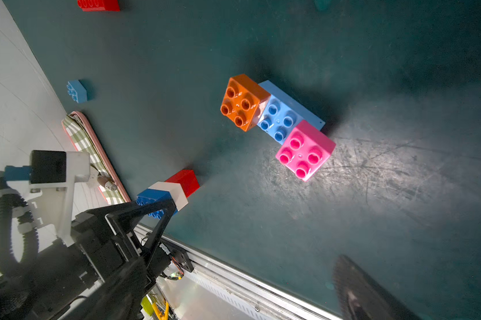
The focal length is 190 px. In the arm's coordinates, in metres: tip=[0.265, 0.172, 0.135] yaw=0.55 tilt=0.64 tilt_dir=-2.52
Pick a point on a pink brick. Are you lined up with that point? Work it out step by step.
Pink brick: at (305, 150)
Where the gripper would land if lowered vertically: (298, 182)
Error right in the picture ≈ 0.000 m
Error up in the picture ≈ 0.027 m
Picture right, in the arm's axes = (cos(yaw), sin(yaw)) = (cos(0.55), sin(0.55)) = (0.853, 0.523)
Picture up, in the arm's axes = (-sin(yaw), cos(yaw)) = (-0.523, 0.853)
Move = error right × picture right + error up × picture up = 0.000 × (0.853, 0.523) + 0.027 × (-0.523, 0.853) = (-0.014, 0.023) m
New position = tip + move = (0.265, 0.172) + (-0.014, 0.023) = (0.251, 0.195) m
Length of the move = √((-0.014)² + 0.023²) = 0.027 m
Lined up (within 0.02 m)? 0.027 ≥ 0.02, so no
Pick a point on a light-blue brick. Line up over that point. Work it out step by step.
Light-blue brick: at (280, 116)
Where the gripper would land if lowered vertically: (298, 182)
Error right in the picture ≈ -0.030 m
Error up in the picture ≈ 0.041 m
Picture right, in the arm's axes = (cos(yaw), sin(yaw)) = (cos(0.55), sin(0.55)) = (0.853, 0.523)
Picture up, in the arm's axes = (-sin(yaw), cos(yaw)) = (-0.523, 0.853)
Move = error right × picture right + error up × picture up = -0.030 × (0.853, 0.523) + 0.041 × (-0.523, 0.853) = (-0.047, 0.019) m
New position = tip + move = (0.265, 0.172) + (-0.047, 0.019) = (0.218, 0.191) m
Length of the move = √((-0.047)² + 0.019²) = 0.051 m
Lined up before moving (within 0.02 m)? 0.051 ≥ 0.02, so no
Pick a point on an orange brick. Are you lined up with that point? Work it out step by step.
Orange brick: at (243, 102)
Where the gripper would land if lowered vertically: (298, 182)
Error right in the picture ≈ -0.053 m
Error up in the picture ≈ 0.053 m
Picture right, in the arm's axes = (cos(yaw), sin(yaw)) = (cos(0.55), sin(0.55)) = (0.853, 0.523)
Picture up, in the arm's axes = (-sin(yaw), cos(yaw)) = (-0.523, 0.853)
Move = error right × picture right + error up × picture up = -0.053 × (0.853, 0.523) + 0.053 × (-0.523, 0.853) = (-0.073, 0.017) m
New position = tip + move = (0.265, 0.172) + (-0.073, 0.017) = (0.192, 0.189) m
Length of the move = √((-0.073)² + 0.017²) = 0.075 m
Lined up (within 0.02 m)? 0.075 ≥ 0.02, so no
